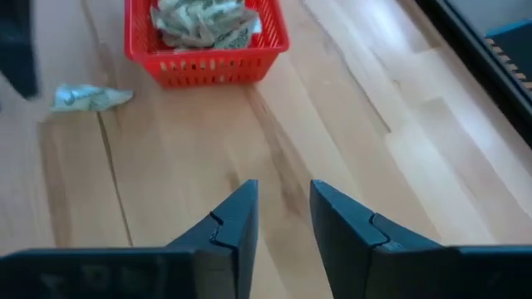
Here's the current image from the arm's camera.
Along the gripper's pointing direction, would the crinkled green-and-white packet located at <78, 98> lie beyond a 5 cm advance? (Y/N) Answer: Y
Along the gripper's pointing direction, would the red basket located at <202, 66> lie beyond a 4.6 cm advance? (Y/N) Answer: Y
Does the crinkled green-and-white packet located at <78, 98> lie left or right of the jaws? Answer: left
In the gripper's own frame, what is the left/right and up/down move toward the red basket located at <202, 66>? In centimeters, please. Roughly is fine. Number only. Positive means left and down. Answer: (6, -4)
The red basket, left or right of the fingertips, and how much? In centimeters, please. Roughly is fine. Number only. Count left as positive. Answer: 6
